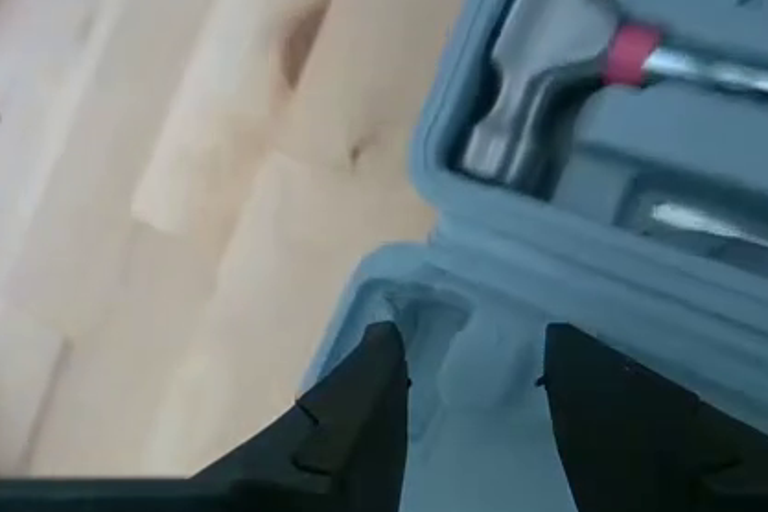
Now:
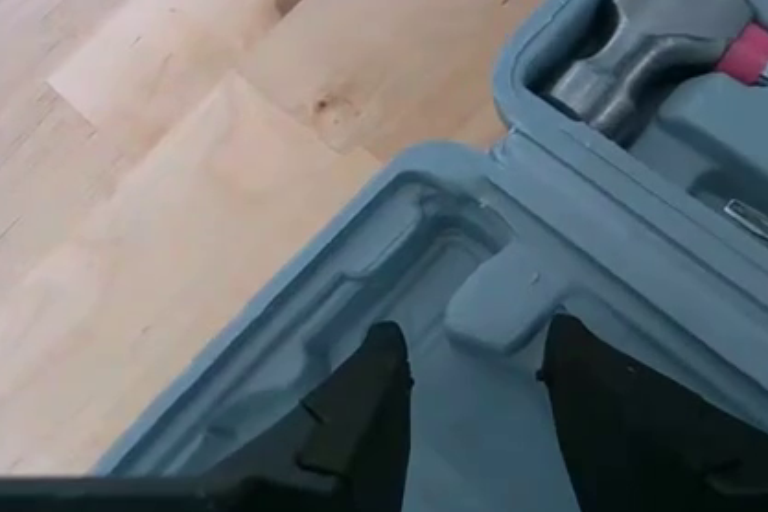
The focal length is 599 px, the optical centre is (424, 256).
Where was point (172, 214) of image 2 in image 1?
[266, 289]
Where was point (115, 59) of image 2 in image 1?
[174, 172]
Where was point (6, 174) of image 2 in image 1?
[127, 298]
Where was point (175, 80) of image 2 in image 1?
[228, 172]
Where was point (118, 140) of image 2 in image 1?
[202, 240]
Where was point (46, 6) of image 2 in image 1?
[106, 146]
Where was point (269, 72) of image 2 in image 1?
[302, 137]
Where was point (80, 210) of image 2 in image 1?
[193, 310]
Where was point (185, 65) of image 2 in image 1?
[231, 156]
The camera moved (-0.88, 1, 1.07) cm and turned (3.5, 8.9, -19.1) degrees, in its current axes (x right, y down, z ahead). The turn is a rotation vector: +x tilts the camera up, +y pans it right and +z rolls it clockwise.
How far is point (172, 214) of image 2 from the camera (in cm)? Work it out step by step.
Same point in image 1: (266, 289)
Lens distortion: small
With the camera's turn undone = (266, 289) rotated by (-3.5, -8.9, 19.1) degrees = (154, 255)
Parallax in y = 255 - 214 = 41 px
Pixels from centre = 255 - 256 = -1 px
Depth = (focal length × move down - pixels from centre × move ahead) / parallax = (599 × 1 - (-1) × 1.07) / 41 = (599 - (-1.07)) / 41 = 600.07 / 41 = 14.6 cm
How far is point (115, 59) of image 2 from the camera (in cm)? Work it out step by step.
Same point in image 1: (174, 172)
Lens distortion: small
With the camera's turn undone = (174, 172) rotated by (-3.5, -8.9, 19.1) degrees = (101, 105)
Parallax in y = 105 - 59 = 46 px
Pixels from centre = 105 - 256 = -151 px
Depth = (focal length × move down - pixels from centre × move ahead) / parallax = (599 × 1 - (-151) × 1.07) / 46 = (599 - (-161.57)) / 46 = 760.57 / 46 = 16.5 cm
